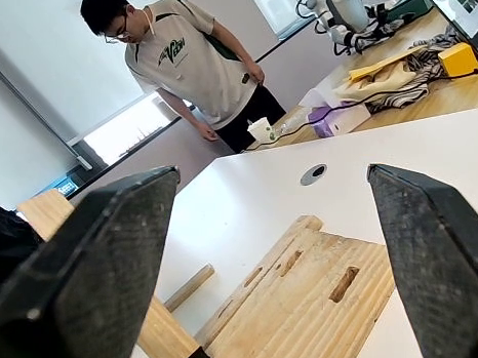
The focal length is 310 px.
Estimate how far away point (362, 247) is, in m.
0.32
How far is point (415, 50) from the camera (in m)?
0.63
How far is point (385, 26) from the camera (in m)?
1.13
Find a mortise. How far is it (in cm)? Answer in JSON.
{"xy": [336, 296], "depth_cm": 28.6}
